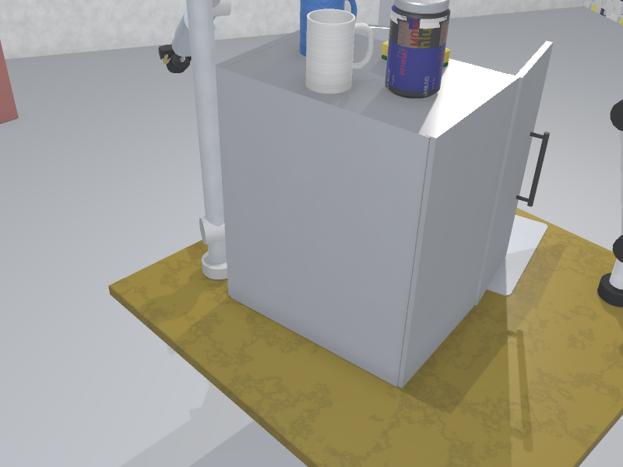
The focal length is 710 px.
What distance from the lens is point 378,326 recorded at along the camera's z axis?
1209 millimetres

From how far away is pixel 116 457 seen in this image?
188.9cm

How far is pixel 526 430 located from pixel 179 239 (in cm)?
177.9

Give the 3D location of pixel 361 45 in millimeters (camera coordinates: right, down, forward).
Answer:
(89, -333, 1258)

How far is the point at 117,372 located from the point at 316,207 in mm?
1226

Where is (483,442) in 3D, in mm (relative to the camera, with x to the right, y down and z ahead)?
(282, 341, 1161)

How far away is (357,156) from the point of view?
41.97 inches

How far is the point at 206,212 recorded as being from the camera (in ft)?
4.67

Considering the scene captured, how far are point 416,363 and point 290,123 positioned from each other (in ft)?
1.58

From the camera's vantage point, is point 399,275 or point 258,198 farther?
point 258,198

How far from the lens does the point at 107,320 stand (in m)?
2.33

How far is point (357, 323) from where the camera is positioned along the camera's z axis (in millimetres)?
1240

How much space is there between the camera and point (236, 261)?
137.5 centimetres

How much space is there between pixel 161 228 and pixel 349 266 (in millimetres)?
1709

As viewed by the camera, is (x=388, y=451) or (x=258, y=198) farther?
(x=258, y=198)

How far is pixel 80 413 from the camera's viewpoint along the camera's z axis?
2.01m

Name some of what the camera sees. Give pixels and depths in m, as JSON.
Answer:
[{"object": "mug", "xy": [333, 50], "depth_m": 1.045}, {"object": "jar", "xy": [417, 47], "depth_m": 1.025}]

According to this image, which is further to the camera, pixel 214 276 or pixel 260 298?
pixel 214 276
